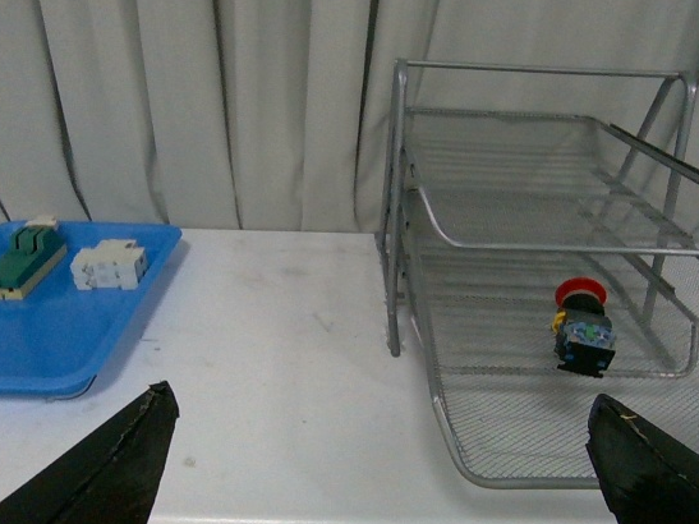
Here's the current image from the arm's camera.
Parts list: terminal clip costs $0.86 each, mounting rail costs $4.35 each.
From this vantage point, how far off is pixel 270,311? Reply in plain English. Approximately 57.1 centimetres.
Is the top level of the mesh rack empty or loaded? The top level of the rack is empty.
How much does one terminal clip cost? One terminal clip costs $0.86.
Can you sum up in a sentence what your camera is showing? A white table in front of a pale curtain holds a blue tray with a green-and-cream part and a white part on it, and a two-level metal mesh rack with a red-topped button switch on its lower level.
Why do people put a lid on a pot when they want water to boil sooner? The lid keeps heat and steam in, so the water warms up faster.
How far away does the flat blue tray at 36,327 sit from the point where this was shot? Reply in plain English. 52.4 centimetres from the camera.
